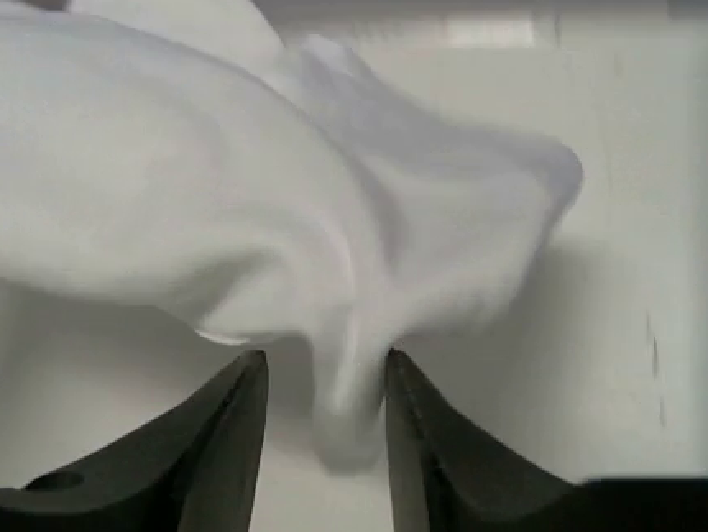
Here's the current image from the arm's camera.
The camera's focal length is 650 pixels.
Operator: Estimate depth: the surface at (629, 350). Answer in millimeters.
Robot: 406 millimeters
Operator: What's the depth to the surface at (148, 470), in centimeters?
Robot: 7.7 centimeters
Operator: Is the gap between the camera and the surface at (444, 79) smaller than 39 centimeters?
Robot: no
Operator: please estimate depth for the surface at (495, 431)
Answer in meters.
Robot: 0.418 meters
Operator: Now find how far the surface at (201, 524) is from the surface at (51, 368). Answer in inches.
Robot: 20.8 inches
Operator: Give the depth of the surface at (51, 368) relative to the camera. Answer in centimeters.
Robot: 55.6 centimeters
